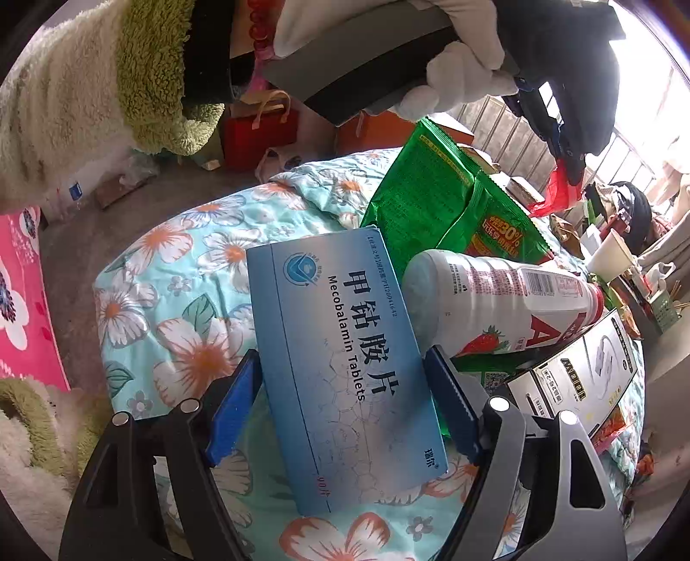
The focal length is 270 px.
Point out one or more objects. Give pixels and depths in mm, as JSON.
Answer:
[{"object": "blue tablet box", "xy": [345, 366], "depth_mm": 107}]

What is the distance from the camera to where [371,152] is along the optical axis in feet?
1.052

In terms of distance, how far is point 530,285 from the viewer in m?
0.134

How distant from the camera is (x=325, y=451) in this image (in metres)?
0.092

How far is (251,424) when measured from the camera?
0.120m

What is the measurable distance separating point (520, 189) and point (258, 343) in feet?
1.478

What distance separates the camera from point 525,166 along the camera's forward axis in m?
1.656

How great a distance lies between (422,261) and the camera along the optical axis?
142 mm

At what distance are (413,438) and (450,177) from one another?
17.2 cm

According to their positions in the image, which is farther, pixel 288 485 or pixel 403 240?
pixel 403 240

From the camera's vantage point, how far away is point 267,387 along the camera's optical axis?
0.103 meters

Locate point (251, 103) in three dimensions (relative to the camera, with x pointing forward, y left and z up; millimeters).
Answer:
(849, 369, 738)

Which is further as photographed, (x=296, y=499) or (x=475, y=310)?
(x=475, y=310)

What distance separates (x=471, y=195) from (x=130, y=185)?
1353mm

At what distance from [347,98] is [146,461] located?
151mm

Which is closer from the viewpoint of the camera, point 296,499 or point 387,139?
point 296,499

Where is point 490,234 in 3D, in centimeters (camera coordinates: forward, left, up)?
(20.4, -13.0, 4.5)

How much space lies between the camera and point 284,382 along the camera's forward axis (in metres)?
0.104
